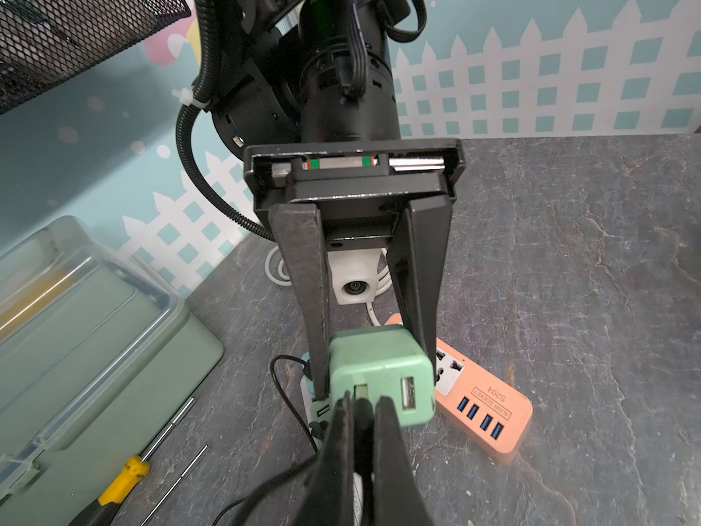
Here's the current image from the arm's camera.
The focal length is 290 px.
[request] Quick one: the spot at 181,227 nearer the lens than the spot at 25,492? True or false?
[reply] false
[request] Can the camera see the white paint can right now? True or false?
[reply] false
